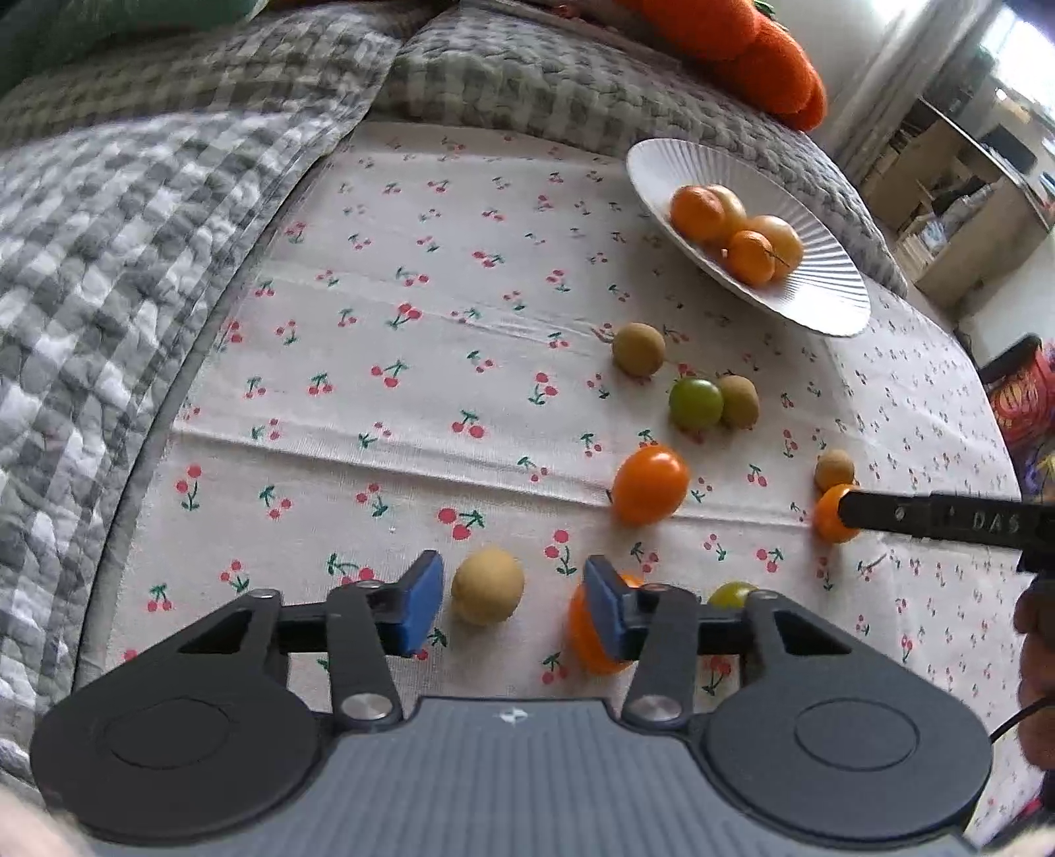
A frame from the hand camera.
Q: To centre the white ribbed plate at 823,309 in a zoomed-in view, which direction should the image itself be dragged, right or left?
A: left
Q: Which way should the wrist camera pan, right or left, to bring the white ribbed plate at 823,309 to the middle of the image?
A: right
